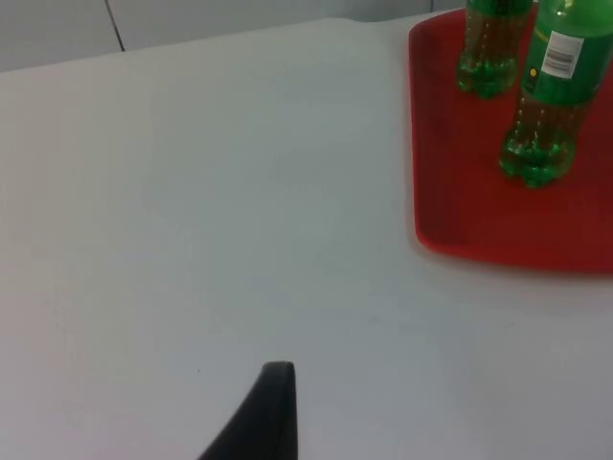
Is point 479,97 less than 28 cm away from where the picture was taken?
nope

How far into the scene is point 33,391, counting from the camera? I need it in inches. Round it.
about 17 in

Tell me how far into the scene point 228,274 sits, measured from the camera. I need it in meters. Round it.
about 0.49 m

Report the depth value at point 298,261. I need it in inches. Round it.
about 20 in

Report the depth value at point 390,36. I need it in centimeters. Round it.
about 71 cm

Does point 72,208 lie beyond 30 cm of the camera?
yep

